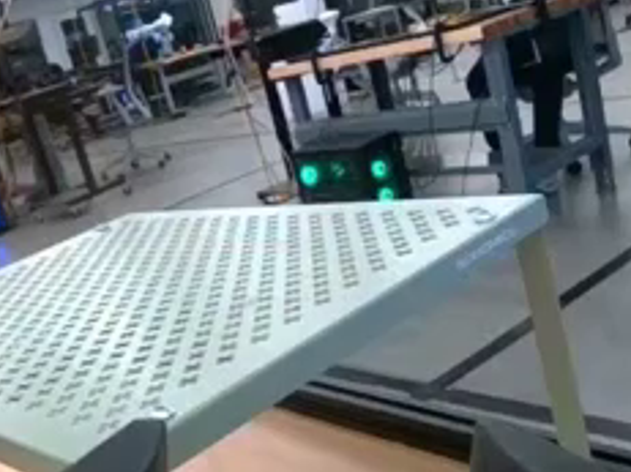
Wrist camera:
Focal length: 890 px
**What's the range from the camera to the point at (482, 1)? Report lengths in centimeters. Reply in plain English.**
351 cm from the camera.

**What's the depth to the point at (170, 20)? Report lengths in centimeters. Reply in plain English.**
It's roughly 488 cm from the lens.

**Please report the distance between the lens and the point at (296, 320). Report lengths in centimeters. Reply in plain English.**
Looks like 30 cm.

**how far away is the point at (416, 345) from the camera in this shot
Report lengths in centimeters. Reply in plain English.**
About 265 cm from the camera.

**Given the point at (219, 25) and the point at (610, 205), return the one farther from the camera. Reply in plain English.**
the point at (219, 25)

**Let me know the depth of the point at (170, 110). Report lengths in centimeters. Reply in plain English.**
Its depth is about 494 cm.

**Please compute the straight-line distance between the point at (610, 205) and the point at (219, 25). Report lengths in centimeters. Reply in plain English.**
Around 244 cm.

